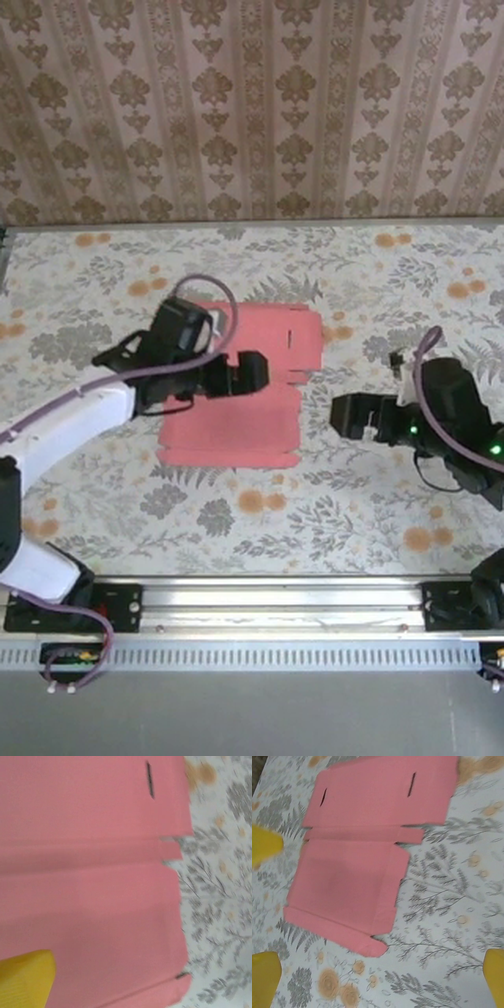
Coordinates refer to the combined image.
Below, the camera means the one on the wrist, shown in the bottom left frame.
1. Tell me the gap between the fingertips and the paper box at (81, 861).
Approximately 13.2 cm.
